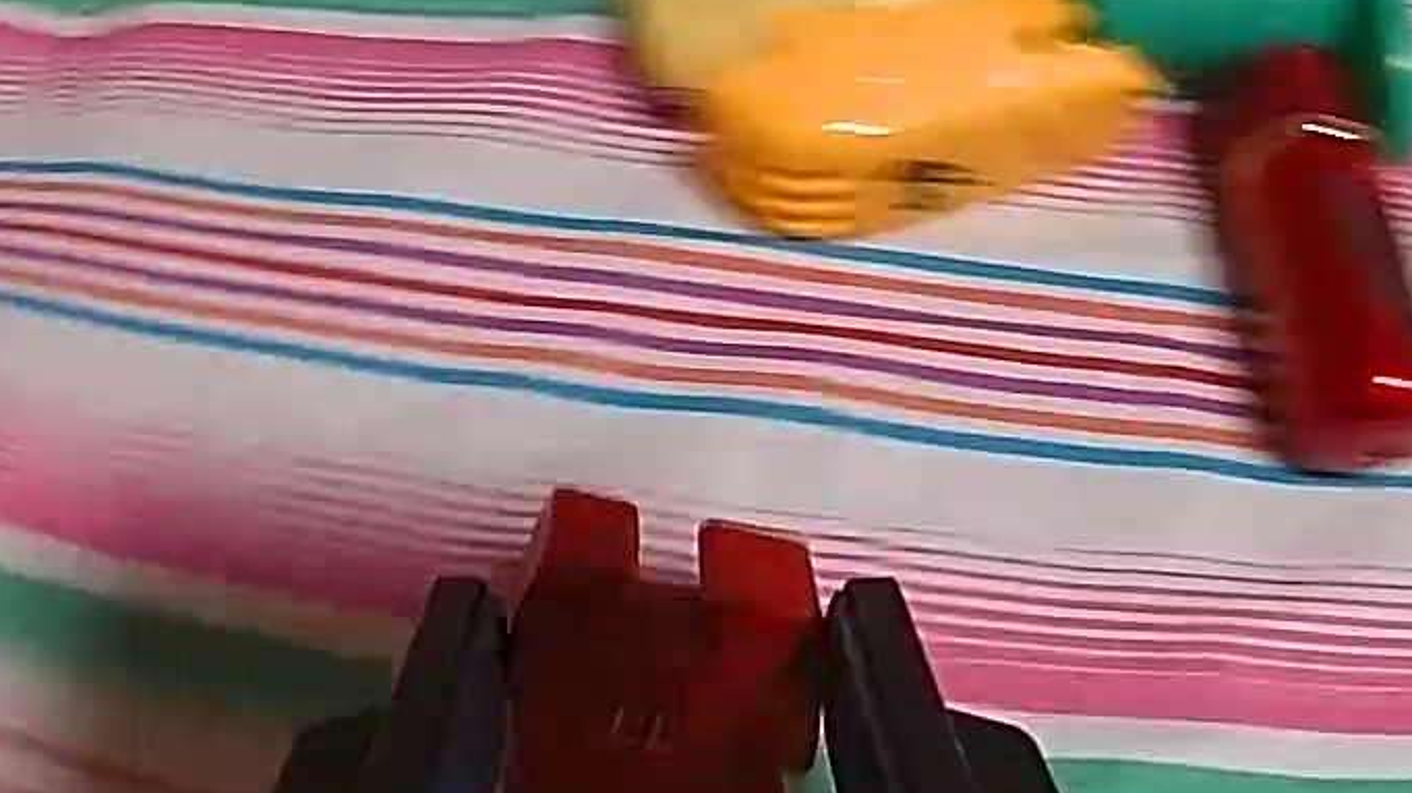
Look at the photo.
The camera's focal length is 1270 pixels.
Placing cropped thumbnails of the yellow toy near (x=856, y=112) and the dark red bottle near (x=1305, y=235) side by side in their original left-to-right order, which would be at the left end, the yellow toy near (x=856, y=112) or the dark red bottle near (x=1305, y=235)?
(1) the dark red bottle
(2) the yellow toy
2
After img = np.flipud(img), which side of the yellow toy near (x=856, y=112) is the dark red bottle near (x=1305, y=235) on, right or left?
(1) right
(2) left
1
